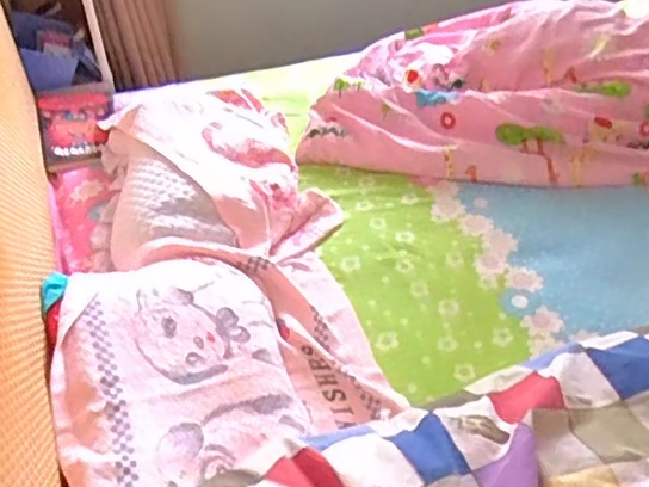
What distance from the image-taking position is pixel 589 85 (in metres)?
1.25

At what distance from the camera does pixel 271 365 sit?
2.846 ft

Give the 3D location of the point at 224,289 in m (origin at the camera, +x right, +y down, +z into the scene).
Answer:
(-0.137, 0.063, 0.947)

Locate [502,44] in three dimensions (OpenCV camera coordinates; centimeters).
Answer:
(35.3, -39.4, 136.0)

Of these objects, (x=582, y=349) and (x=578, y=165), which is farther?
(x=578, y=165)

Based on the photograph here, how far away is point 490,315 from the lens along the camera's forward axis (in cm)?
99.1

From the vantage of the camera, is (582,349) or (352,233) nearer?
(582,349)

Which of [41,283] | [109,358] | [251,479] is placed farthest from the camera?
[41,283]

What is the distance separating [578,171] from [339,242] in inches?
18.14

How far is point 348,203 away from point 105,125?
52.7 centimetres

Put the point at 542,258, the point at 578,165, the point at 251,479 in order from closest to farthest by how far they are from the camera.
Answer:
the point at 251,479 → the point at 542,258 → the point at 578,165

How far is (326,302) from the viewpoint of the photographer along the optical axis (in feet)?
3.32

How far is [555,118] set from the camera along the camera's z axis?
4.041 feet

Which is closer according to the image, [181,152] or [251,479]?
[251,479]

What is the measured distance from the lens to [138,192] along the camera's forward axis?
107.7cm

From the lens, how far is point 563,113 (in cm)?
122.5

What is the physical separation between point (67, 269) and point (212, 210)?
26.8 centimetres

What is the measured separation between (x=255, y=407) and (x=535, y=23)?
1.02m

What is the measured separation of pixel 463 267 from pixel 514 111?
0.36 meters

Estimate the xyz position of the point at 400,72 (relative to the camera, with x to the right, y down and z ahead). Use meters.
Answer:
(0.165, -0.373, 1.497)

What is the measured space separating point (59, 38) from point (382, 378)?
1195mm

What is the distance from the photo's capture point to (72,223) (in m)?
1.20

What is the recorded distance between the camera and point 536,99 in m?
1.26
